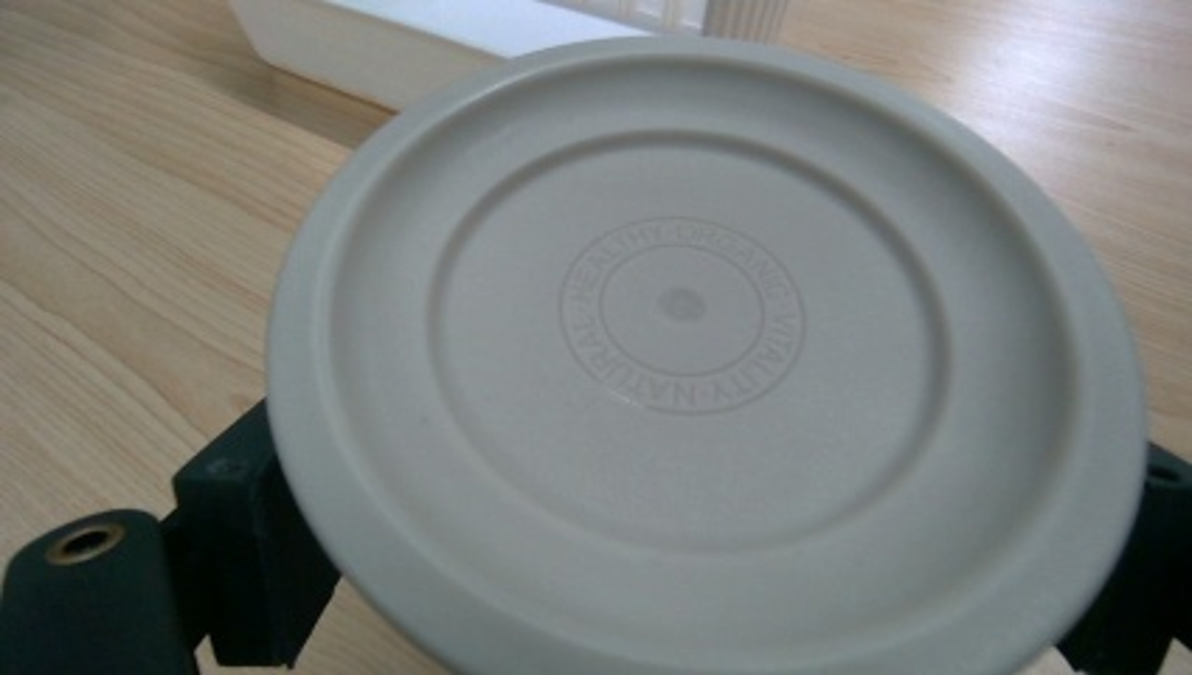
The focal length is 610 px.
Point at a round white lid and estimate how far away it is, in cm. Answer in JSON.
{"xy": [707, 389], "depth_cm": 7.6}
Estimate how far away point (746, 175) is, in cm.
9.3
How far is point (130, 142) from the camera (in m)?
0.252
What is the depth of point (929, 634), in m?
0.055
